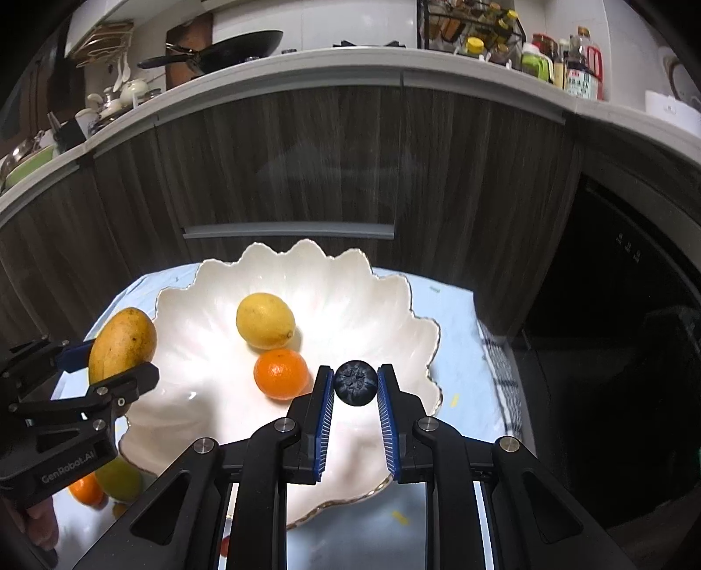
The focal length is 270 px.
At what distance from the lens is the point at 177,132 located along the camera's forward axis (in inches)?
17.49

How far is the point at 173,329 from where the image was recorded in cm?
24.1

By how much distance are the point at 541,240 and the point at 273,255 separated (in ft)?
2.010

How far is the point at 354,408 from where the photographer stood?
21.7 centimetres

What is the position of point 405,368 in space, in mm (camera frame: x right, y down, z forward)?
(41, 53, 209)

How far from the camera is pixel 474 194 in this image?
0.503 metres

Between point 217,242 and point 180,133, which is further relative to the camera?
point 217,242

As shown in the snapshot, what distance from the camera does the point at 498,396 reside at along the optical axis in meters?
0.215

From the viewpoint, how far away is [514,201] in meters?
0.491

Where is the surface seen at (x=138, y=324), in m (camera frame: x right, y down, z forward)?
(-0.138, 0.015, 0.132)

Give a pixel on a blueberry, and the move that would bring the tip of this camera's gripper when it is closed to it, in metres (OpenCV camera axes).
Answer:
(356, 382), offset (0.000, -0.002, -0.016)

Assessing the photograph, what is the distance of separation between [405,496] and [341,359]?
0.141 metres

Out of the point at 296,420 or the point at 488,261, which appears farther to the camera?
the point at 488,261

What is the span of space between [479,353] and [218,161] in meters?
0.631

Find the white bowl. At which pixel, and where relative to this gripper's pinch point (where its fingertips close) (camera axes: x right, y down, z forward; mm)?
(210, 350), offset (-158, 17, 132)

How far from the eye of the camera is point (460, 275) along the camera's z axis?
64.7 centimetres

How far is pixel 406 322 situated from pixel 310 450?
0.564 ft

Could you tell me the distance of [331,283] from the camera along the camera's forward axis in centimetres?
28.9

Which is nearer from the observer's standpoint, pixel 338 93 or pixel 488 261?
pixel 338 93
